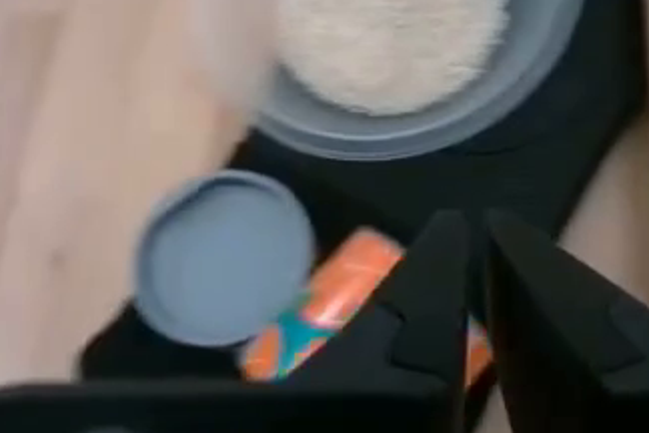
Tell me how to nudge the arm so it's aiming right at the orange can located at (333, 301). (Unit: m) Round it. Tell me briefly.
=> Jog 0.04 meters to the left and 0.06 meters down.
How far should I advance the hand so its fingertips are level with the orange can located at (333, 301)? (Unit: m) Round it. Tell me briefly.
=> 0.07 meters forward.
